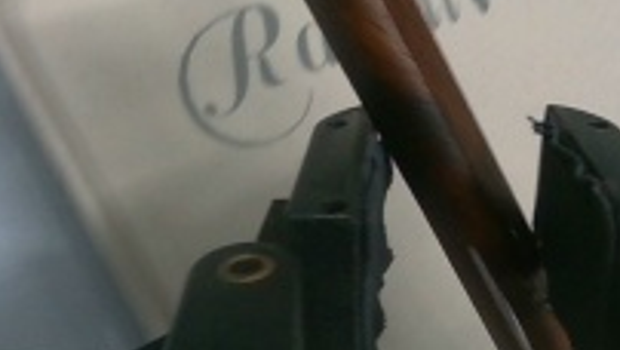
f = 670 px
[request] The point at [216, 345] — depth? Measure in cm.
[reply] 6.3 centimetres
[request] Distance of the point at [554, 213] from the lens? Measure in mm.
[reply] 91 millimetres
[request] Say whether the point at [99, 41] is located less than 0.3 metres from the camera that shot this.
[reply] yes
